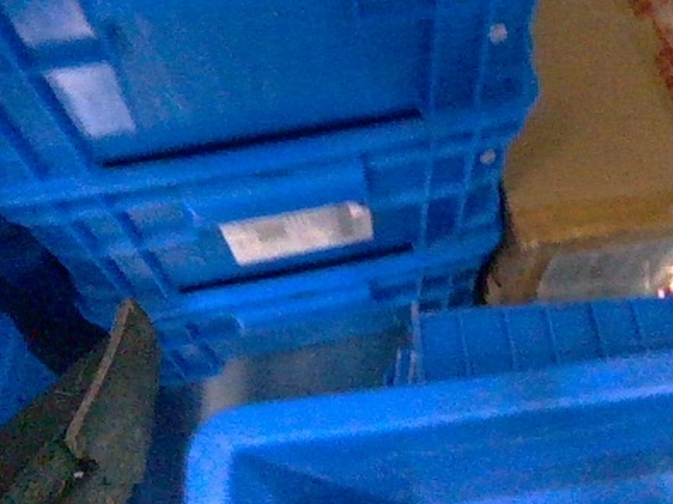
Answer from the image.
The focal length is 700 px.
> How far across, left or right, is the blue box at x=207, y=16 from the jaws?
Looks like 8.6 cm to the left.
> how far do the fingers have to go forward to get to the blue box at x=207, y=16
22.3 cm ahead.
